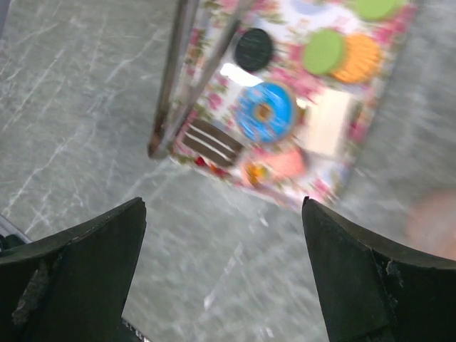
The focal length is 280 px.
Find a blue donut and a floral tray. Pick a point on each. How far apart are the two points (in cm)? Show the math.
Blue donut: at (266, 110), depth ≈ 29.1 cm
Floral tray: at (290, 21), depth ≈ 30.5 cm
Gap across the image ≈ 10.5 cm
Depth gap = 30.5 − 29.1 = 1.4 cm
Total distance = √(gap across the image² + depth gap²) = √(10.5² + 1.4²) = 10.6 cm
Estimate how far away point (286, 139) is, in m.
0.310
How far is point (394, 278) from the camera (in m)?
0.063
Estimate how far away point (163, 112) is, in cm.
35.4
